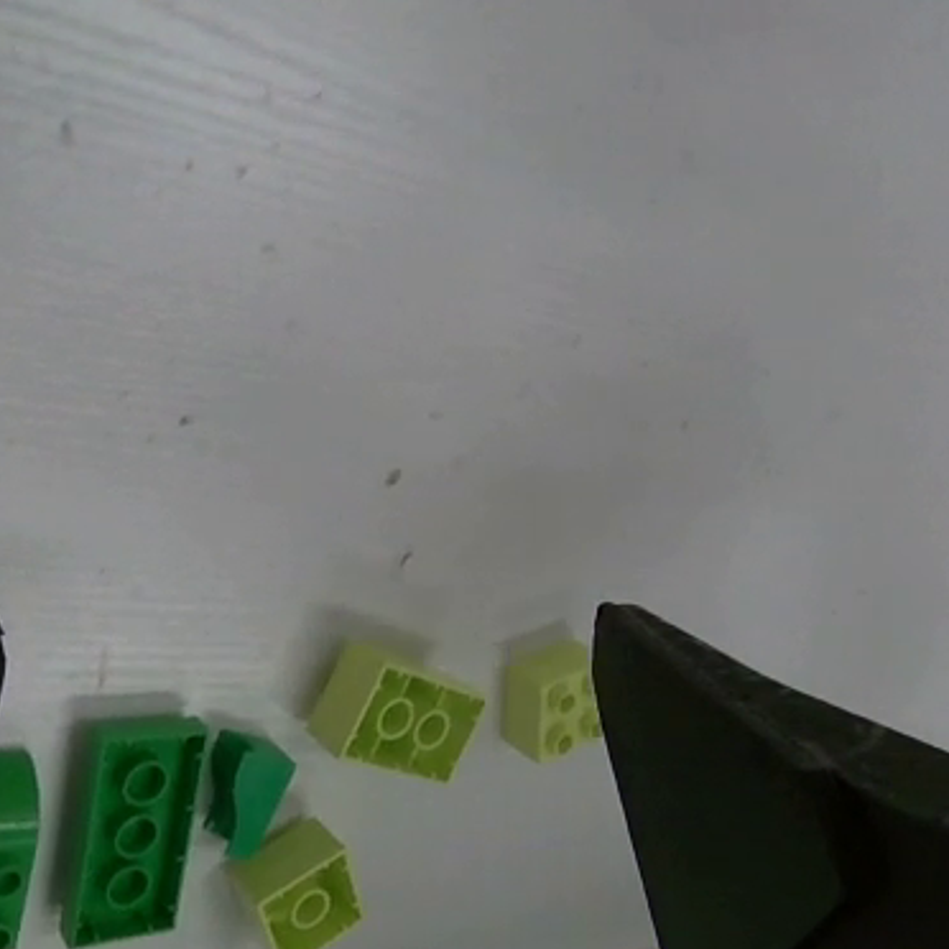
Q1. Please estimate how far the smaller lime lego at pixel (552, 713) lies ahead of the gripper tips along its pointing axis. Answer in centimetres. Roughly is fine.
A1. about 8cm

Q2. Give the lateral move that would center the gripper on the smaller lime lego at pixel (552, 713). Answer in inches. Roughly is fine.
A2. right: 3in

